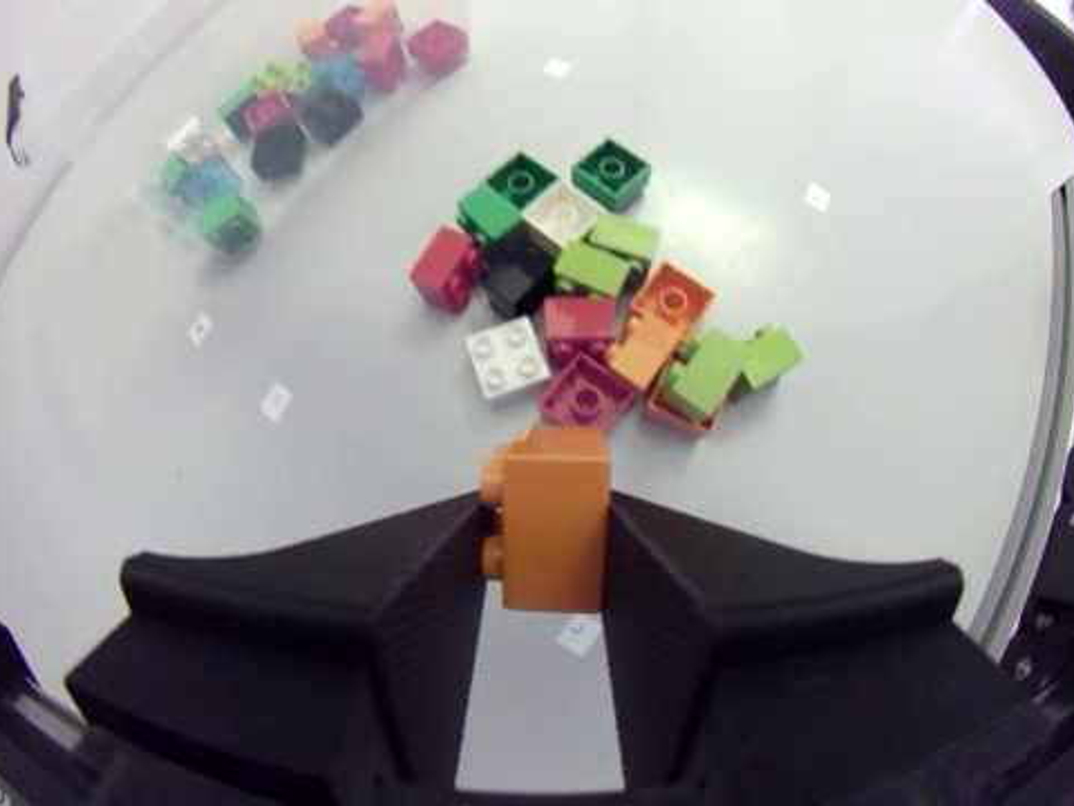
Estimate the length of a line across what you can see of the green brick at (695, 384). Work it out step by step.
Physical size ≈ 3.5 cm
Edges: (678, 410), (727, 337)
Size in the image = sqrt((727 - 678)^2 + (410 - 337)^2) = 88 px
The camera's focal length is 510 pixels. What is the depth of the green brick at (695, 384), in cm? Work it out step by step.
Depth = focal length * physical size / size in the image = 510 * 3.5 / 88 = 20.3 cm
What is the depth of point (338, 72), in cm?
23.8
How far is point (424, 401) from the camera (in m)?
0.248
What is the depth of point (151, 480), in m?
0.243
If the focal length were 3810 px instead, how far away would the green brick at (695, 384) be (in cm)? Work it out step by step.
Depth = focal length * physical size / size in the image = 3810 * 3.5 / 88 = 151.5 cm
